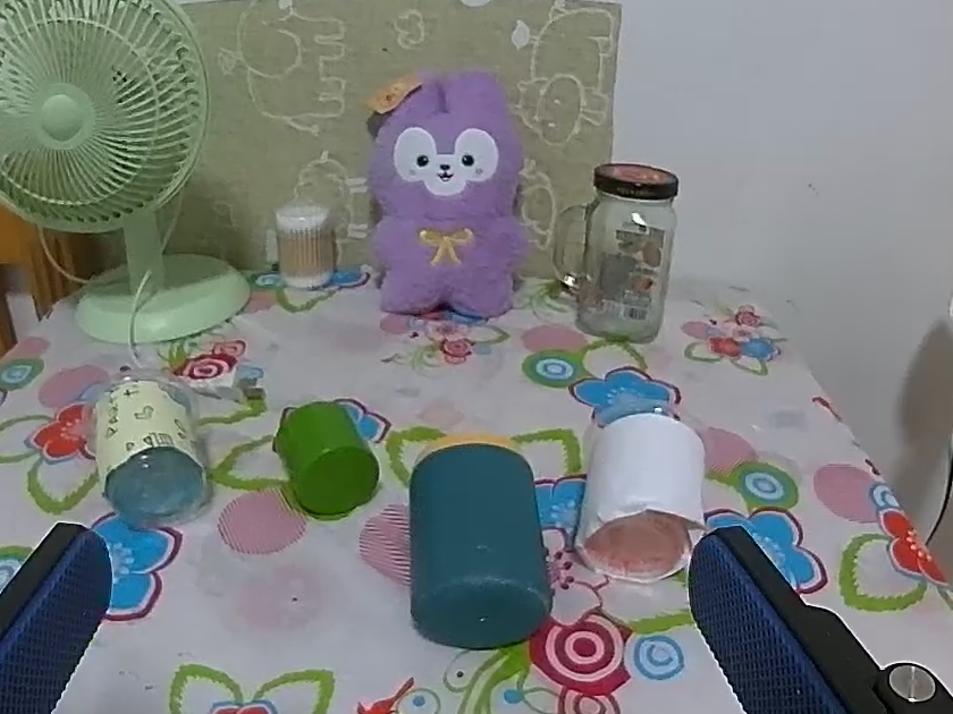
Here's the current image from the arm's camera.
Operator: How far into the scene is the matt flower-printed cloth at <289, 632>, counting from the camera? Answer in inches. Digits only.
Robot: 12.5
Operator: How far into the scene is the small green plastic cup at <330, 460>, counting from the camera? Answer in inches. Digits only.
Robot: 14.9
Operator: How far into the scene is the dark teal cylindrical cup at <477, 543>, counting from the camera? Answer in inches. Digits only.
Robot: 11.9
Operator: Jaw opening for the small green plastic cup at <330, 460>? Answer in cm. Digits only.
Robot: 5.1
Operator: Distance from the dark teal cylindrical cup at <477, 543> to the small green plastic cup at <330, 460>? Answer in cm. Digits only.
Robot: 10.8
